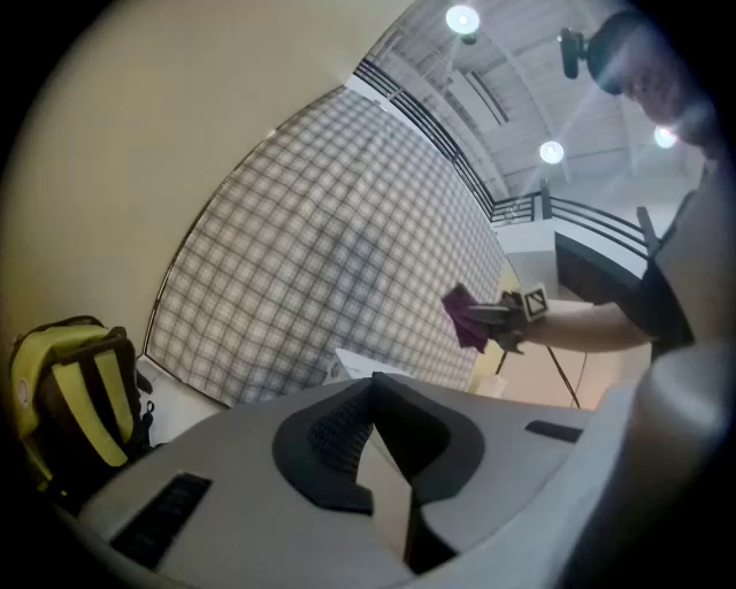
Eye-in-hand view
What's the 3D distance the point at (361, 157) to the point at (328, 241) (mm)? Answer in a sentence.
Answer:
From the point at (361, 157) to the point at (328, 241) it is 473 mm.
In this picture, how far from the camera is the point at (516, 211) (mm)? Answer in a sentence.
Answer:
The photo places the point at (516, 211) at a depth of 2504 mm.
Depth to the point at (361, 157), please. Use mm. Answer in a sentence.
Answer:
The distance between the lens and the point at (361, 157) is 717 mm.
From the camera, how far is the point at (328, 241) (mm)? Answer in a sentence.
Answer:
The camera sees the point at (328, 241) at a depth of 675 mm.
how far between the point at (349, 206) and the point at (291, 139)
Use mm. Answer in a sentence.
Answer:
The distance from the point at (349, 206) to the point at (291, 139) is 416 mm.
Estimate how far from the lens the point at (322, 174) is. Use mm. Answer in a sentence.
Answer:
The camera depth at the point at (322, 174) is 652 mm.
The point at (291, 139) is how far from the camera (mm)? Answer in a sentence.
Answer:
Along the camera's viewing axis, the point at (291, 139) is 581 mm out.
